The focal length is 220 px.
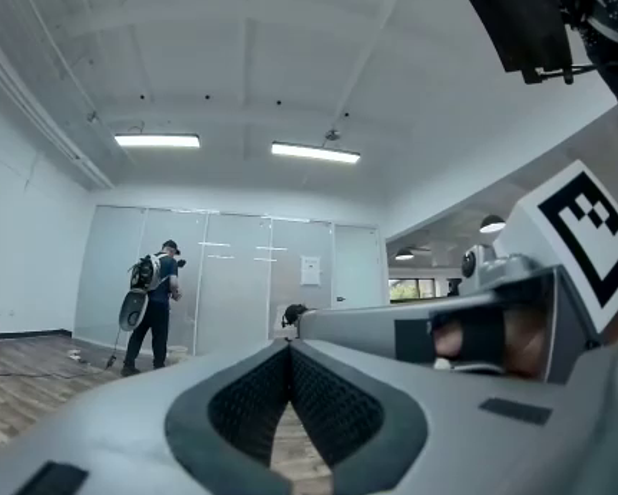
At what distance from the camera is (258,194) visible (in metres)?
3.634

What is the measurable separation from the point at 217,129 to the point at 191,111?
541 millimetres

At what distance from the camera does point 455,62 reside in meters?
1.985

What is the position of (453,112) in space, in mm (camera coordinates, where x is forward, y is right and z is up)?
(2374, 2026, 1789)

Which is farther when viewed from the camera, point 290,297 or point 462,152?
point 290,297

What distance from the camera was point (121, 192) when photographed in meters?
2.978

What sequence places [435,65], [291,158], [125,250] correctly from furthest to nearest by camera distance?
1. [291,158]
2. [125,250]
3. [435,65]

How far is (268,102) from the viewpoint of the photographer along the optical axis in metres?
2.758

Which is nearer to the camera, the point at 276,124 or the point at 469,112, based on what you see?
the point at 469,112

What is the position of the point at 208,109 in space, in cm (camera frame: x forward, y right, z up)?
(262.6, -146.4, 204.0)

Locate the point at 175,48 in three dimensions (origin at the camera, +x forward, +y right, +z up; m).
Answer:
(1.720, -1.592, 2.440)

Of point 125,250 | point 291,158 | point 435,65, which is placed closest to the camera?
point 435,65

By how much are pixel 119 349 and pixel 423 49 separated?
597.3 cm

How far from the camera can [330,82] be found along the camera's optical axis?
97.15 inches

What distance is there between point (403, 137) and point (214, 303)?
13.784 ft

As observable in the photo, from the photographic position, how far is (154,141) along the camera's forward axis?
2173mm

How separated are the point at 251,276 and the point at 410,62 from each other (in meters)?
3.783

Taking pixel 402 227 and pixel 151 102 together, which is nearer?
pixel 151 102

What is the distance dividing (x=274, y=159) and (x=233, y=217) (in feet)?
4.491

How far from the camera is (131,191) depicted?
303.7 cm

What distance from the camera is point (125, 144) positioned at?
6.929 feet

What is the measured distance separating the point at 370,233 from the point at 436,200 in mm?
1412

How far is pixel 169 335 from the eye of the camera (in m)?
2.805
